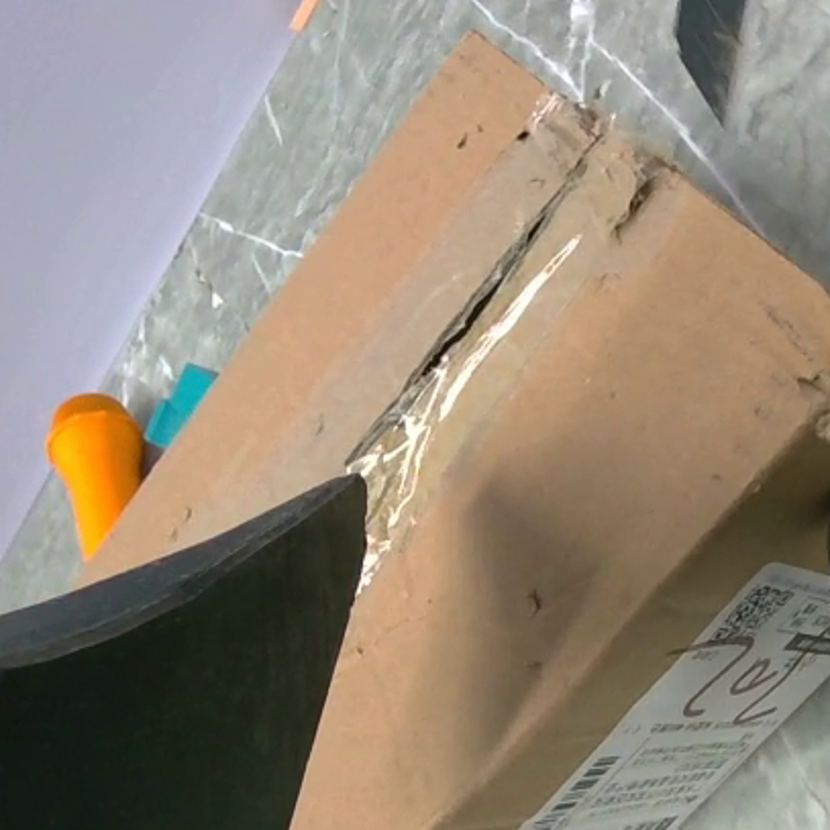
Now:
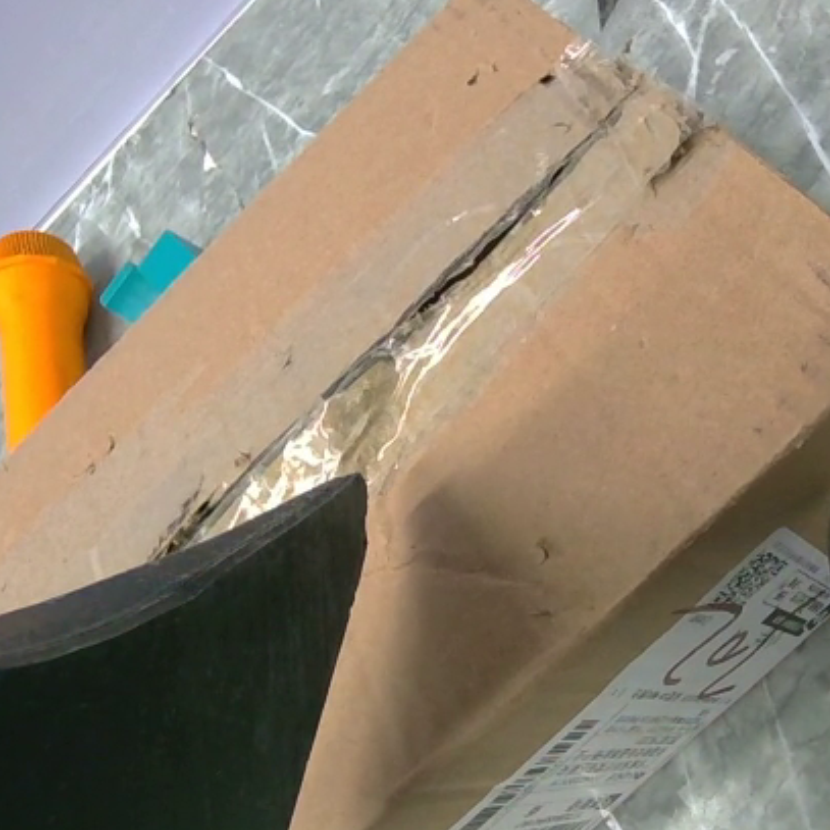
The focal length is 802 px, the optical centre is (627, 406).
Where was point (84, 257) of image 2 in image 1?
[133, 408]
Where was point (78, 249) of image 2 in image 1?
[127, 403]
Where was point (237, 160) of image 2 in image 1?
[238, 291]
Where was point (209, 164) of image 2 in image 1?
[216, 301]
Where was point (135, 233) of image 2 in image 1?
[168, 376]
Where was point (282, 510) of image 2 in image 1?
on the gripper
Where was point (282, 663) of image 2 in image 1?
on the gripper
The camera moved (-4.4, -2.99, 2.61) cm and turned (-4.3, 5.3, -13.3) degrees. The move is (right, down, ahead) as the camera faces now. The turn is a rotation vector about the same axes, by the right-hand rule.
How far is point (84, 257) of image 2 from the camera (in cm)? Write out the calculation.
Same point in image 1: (133, 408)
Lens distortion: small
Corrected for the turn = (133, 408) rotated by (4.3, -5.3, 13.3) degrees = (41, 215)
Disparity in x = 41 - 84 = -43 px
Pixels from centre = 41 - 627 = -586 px
Depth = (focal length × move right - pixels from centre × move ahead) / disparity = (802 × (-4.4) - (-586) × 2.61) / (-43) = (-3528.8 - (-1529.46)) / (-43) = -1999.34 / (-43) = 46.5 cm
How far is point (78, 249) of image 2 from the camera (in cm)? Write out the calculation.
Same point in image 1: (127, 403)
Lens distortion: small
Corrected for the turn = (127, 403) rotated by (4.3, -5.3, 13.3) degrees = (36, 208)
Disparity in x = 36 - 78 = -42 px
Pixels from centre = 36 - 627 = -591 px
Depth = (focal length × move right - pixels from centre × move ahead) / disparity = (802 × (-4.4) - (-591) × 2.61) / (-42) = (-3528.8 - (-1542.51)) / (-42) = -1986.29 / (-42) = 47.3 cm
